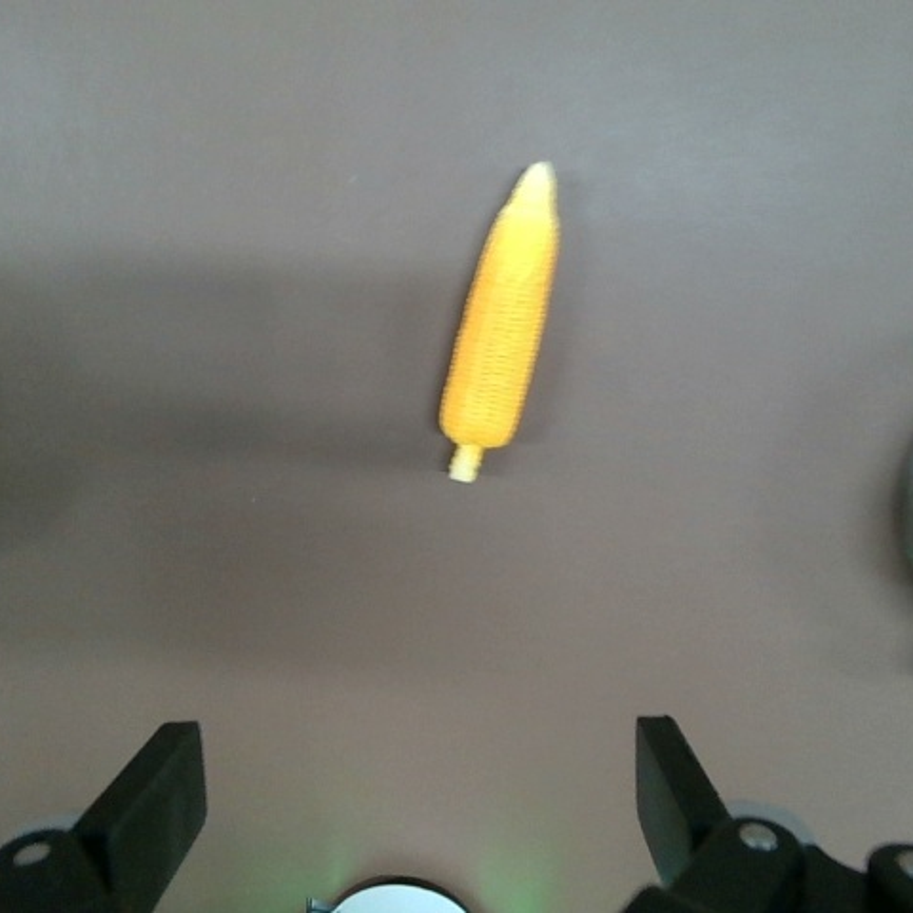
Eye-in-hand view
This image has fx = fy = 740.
In this image, is the corn narrower than 10 cm? Yes
The corn, length end to end? (Unit: cm) 21
Depth to the corn, please. (Unit: cm) 46
